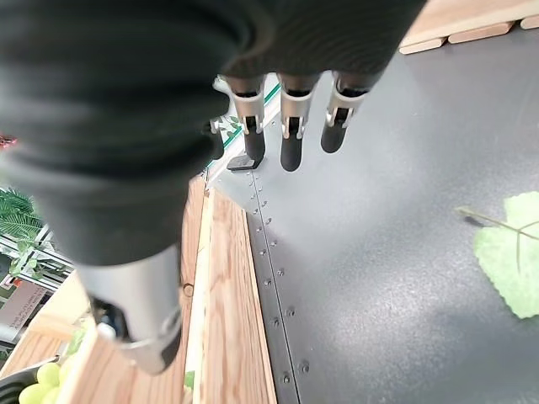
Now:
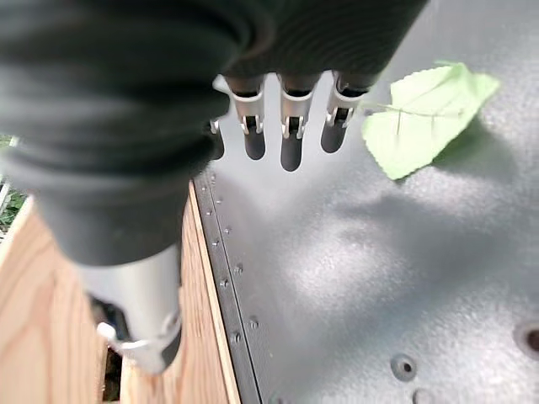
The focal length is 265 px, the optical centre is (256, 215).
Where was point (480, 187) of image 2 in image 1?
out of view
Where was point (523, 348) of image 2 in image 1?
out of view
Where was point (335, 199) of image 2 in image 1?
[436, 319]
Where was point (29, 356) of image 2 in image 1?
out of view
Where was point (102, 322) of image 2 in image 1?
on the gripper
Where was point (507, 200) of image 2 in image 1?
out of view
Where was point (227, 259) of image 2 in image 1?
[289, 349]
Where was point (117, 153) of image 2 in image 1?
on the gripper
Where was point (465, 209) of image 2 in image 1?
out of view
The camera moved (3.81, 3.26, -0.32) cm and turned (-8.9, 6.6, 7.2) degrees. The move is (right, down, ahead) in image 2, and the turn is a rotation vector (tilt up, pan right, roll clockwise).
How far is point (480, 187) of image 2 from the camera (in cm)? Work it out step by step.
In image 1: out of view, so can't triangulate
Depth ≈ 11.9 cm
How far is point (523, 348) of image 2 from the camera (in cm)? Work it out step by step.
In image 1: out of view, so can't triangulate
Depth ≈ 9.1 cm
